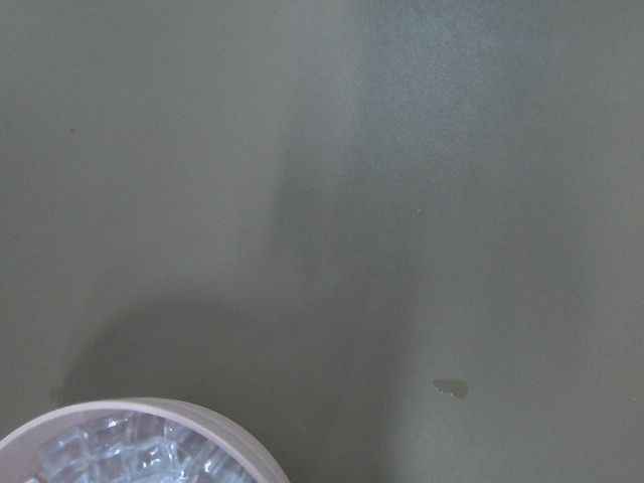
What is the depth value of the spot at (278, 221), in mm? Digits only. 322
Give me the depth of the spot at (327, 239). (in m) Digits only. 0.317
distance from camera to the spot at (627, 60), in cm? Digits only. 29.9
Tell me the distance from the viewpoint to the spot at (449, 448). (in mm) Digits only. 297
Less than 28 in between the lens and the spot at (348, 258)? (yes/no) yes
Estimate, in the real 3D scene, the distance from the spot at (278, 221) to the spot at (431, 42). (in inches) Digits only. 6.3
